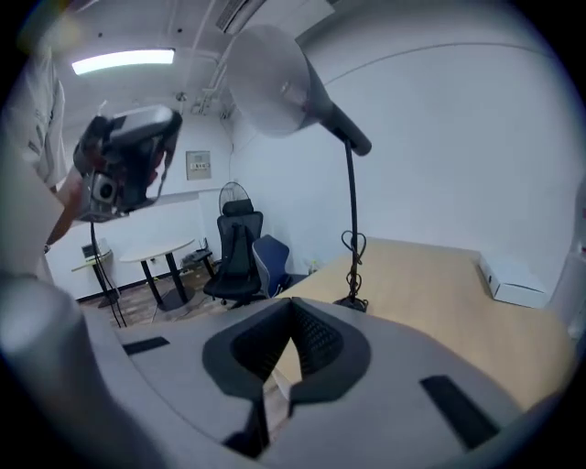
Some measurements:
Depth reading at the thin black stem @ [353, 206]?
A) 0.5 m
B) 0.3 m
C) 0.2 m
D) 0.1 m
B) 0.3 m
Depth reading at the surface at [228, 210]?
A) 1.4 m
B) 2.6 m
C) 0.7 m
A) 1.4 m
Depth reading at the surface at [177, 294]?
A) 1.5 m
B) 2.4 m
A) 1.5 m
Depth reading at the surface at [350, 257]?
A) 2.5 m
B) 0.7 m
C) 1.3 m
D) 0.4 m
B) 0.7 m
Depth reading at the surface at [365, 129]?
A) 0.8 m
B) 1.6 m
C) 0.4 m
A) 0.8 m
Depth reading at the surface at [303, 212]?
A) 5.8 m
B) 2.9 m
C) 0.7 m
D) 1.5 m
D) 1.5 m
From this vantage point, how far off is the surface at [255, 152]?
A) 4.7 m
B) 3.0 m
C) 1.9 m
C) 1.9 m
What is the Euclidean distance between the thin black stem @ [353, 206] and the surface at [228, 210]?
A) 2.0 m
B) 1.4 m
B) 1.4 m
